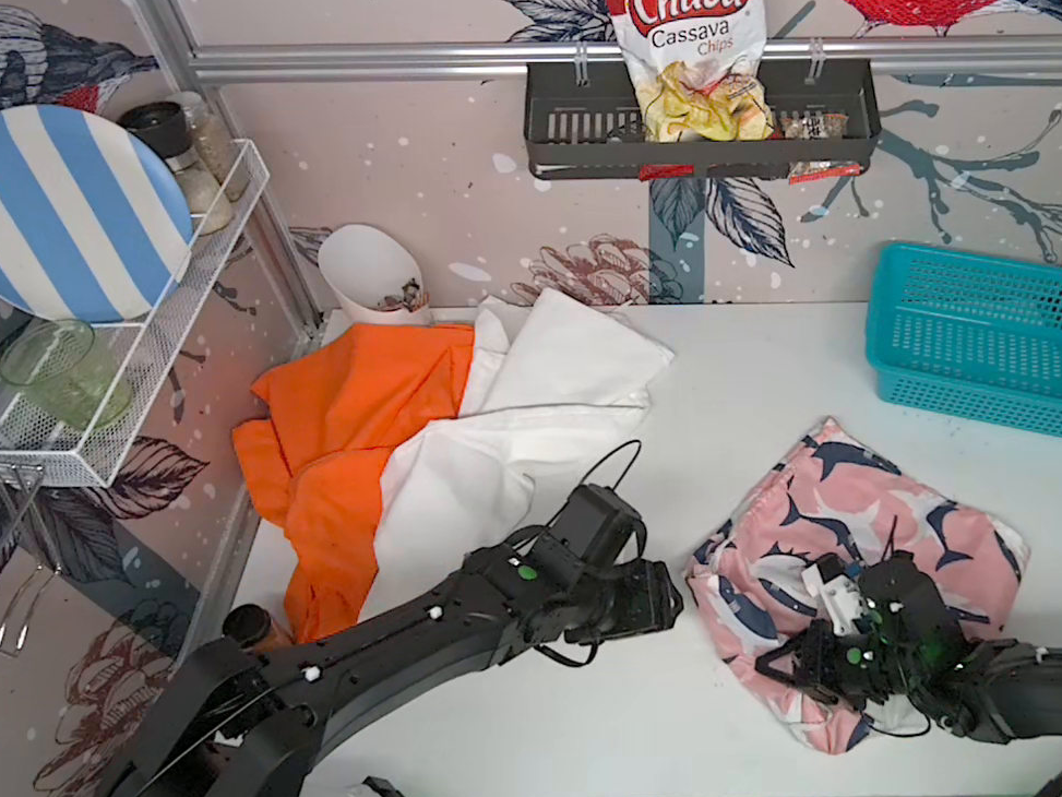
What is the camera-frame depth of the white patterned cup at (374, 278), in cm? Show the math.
Edges: (344, 308), (403, 248)
Actual size ≈ 12.1 cm
Size in pixels = √((403 - 344)² + (308 - 248)²) = 84 px
Focal length ≈ 790 px
Depth = focal length × actual size / size in pixels = 790 × 12.1 / 84 = 113.8 cm
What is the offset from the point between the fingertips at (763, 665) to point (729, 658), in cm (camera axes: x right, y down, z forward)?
-3.7, -0.6, 0.3
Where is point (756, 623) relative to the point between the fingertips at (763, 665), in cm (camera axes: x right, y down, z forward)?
-1.1, -5.4, -2.9
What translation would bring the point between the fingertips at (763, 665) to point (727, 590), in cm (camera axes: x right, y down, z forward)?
-4.2, -9.0, -2.8
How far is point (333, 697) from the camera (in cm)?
46.3
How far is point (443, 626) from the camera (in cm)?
54.6
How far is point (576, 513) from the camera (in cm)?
67.5
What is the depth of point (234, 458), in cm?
104.6
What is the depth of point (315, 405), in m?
1.111
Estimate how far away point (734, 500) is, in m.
1.017
